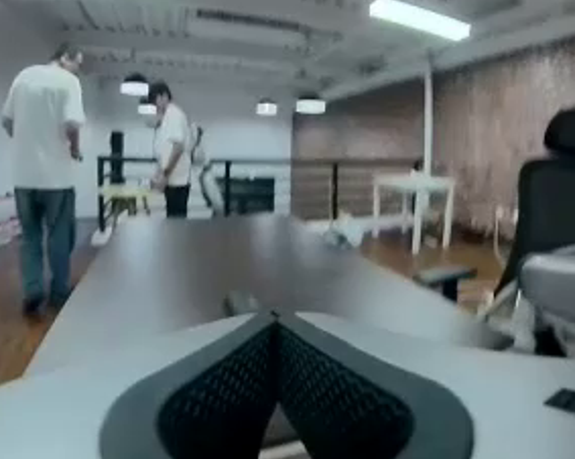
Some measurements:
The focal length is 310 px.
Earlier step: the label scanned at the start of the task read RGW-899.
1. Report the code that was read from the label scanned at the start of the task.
RGW-899
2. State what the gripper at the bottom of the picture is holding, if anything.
Nothing visible
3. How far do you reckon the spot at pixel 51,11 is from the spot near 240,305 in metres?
about 4.74 meters
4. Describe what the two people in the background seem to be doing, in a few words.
Standing, looking down
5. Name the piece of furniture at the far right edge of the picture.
A black office chair
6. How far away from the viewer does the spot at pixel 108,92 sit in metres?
about 4.71 meters
